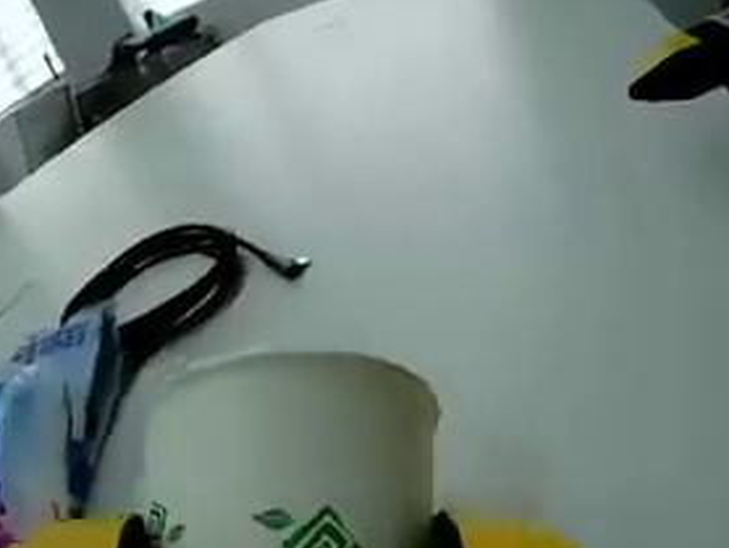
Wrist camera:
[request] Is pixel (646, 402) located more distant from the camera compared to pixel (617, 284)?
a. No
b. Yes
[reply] a. No
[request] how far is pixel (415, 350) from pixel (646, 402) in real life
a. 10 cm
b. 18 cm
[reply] a. 10 cm
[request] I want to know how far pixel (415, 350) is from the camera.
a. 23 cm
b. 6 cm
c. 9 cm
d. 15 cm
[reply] a. 23 cm
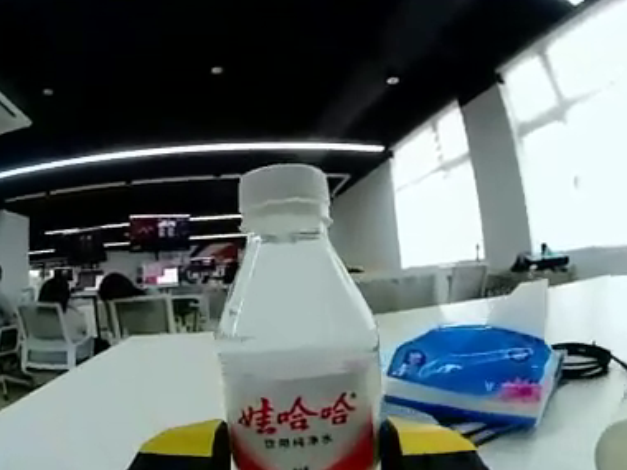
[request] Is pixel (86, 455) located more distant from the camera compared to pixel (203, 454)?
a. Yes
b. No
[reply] a. Yes
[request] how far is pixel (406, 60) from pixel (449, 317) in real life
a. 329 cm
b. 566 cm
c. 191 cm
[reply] a. 329 cm
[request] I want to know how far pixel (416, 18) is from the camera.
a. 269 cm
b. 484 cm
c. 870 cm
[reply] a. 269 cm
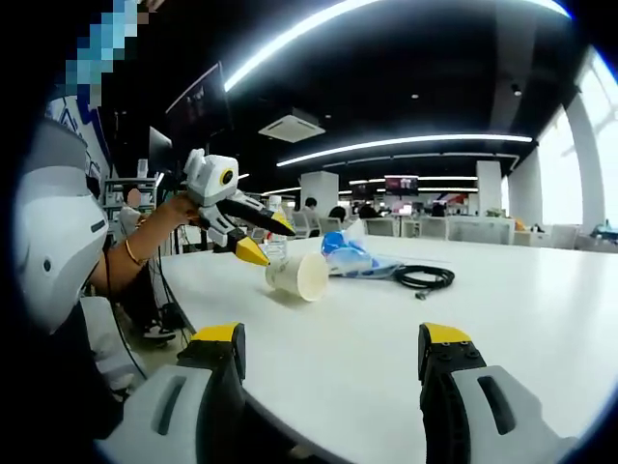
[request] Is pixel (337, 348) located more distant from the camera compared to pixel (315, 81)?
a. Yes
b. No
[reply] b. No
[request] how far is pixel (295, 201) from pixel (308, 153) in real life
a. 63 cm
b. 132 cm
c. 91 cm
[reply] b. 132 cm
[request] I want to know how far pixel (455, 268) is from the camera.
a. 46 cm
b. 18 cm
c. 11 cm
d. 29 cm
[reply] a. 46 cm
